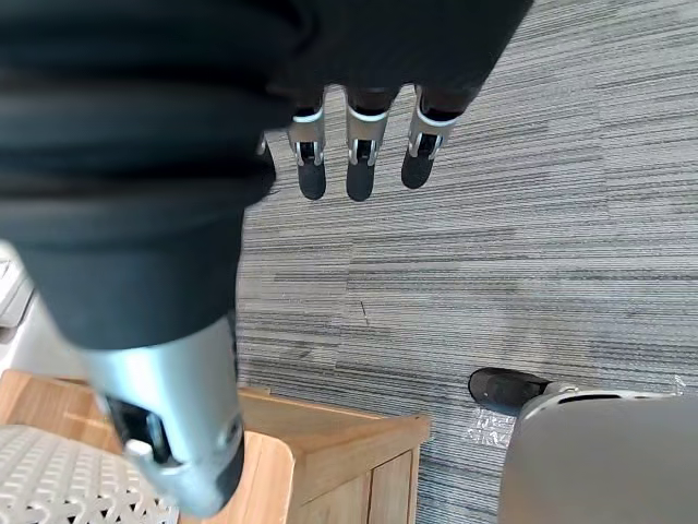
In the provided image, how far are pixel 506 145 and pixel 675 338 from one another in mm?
429

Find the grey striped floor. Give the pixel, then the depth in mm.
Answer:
(524, 274), 584 mm

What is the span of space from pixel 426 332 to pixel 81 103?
2.072ft

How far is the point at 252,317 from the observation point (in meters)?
0.798

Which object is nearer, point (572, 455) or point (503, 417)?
point (572, 455)

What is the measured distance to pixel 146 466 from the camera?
0.067m

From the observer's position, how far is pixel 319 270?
0.758 m

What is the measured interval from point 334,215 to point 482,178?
1.076 ft

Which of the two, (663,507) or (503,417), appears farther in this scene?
(503,417)

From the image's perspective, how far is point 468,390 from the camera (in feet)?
1.876

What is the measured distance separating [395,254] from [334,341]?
0.223 m

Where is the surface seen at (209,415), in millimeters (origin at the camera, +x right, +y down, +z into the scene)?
(-27, 29, 67)

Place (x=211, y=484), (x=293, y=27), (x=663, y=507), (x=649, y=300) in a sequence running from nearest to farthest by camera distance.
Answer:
(x=293, y=27)
(x=211, y=484)
(x=663, y=507)
(x=649, y=300)

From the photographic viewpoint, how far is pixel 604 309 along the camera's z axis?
0.525 metres

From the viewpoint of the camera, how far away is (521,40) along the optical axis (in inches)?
27.96

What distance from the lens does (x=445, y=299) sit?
627mm

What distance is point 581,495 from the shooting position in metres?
0.141

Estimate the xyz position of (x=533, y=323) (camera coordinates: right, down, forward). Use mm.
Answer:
(329, 83, 559)
